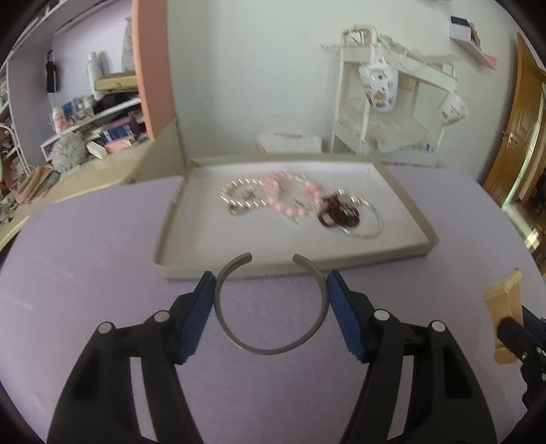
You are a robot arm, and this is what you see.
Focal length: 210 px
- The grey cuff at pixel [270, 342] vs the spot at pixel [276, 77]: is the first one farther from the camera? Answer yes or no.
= No.
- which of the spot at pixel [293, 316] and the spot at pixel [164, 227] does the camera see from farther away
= spot at pixel [164, 227]
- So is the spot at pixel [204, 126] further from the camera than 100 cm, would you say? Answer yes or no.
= No.
